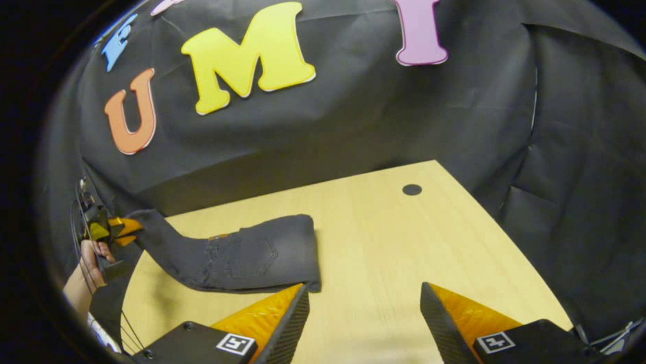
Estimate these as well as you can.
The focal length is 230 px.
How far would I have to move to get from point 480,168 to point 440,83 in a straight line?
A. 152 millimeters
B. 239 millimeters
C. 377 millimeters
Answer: C. 377 millimeters
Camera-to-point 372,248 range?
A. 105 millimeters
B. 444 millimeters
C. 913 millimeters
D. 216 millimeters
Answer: B. 444 millimeters
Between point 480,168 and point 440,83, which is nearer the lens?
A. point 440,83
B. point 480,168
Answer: A. point 440,83
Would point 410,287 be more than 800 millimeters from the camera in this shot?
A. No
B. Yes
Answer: A. No
